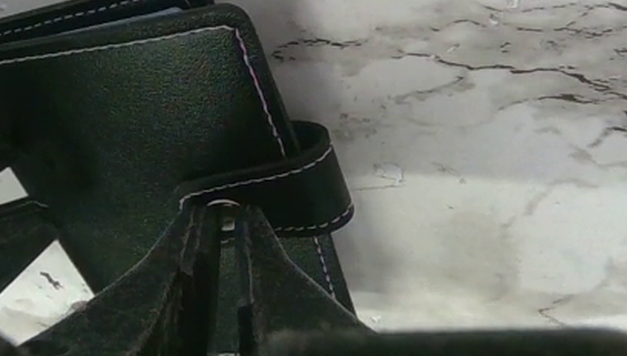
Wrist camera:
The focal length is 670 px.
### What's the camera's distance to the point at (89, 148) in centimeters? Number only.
14.7

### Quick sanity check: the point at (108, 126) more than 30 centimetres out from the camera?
No

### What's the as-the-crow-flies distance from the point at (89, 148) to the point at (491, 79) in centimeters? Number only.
8.7

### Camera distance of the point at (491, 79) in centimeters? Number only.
13.2

